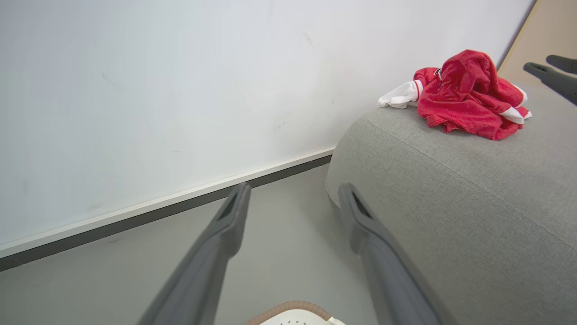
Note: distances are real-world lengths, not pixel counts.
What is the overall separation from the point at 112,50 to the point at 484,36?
1.449 metres

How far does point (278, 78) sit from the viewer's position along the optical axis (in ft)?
1.884

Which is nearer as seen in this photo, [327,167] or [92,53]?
[92,53]

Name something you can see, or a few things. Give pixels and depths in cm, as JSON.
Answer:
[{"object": "seat", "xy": [451, 189], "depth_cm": 34.4}]

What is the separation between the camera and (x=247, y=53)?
49.8 cm

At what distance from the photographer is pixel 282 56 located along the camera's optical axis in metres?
0.546

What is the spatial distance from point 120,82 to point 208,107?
0.566 feet

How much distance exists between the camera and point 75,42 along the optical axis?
1.112ft

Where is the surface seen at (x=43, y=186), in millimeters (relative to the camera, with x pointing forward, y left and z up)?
(425, 507, -29)

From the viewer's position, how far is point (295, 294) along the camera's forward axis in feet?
1.620

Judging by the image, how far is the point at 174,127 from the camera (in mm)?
505

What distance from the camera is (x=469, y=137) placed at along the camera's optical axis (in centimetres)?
38.2

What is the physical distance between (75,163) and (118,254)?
0.237m

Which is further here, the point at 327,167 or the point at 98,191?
the point at 327,167

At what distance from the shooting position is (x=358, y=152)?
479 mm

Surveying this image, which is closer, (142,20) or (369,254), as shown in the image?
(369,254)

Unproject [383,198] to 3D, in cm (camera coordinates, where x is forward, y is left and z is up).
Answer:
(43.7, -18.8, -5.2)

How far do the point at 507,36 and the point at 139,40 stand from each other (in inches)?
67.52
